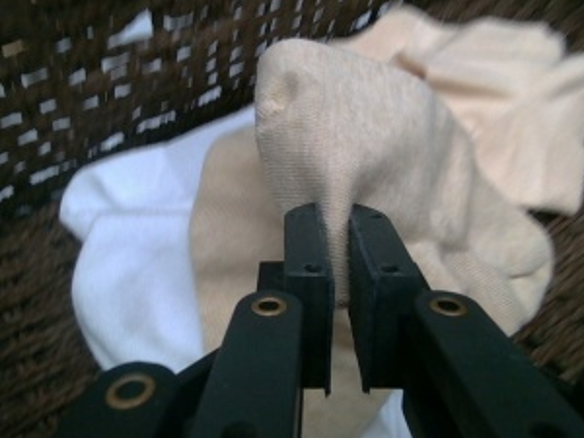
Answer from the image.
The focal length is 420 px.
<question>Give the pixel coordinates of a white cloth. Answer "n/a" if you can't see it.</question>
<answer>129,265</answer>
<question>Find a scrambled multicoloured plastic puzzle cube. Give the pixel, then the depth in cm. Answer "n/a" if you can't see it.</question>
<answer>n/a</answer>
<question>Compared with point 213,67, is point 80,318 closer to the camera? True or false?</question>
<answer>true</answer>
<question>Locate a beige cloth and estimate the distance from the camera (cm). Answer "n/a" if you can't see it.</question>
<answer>343,141, 11 cm</answer>
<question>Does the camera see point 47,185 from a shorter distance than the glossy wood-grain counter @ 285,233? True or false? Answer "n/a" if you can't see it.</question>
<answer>n/a</answer>
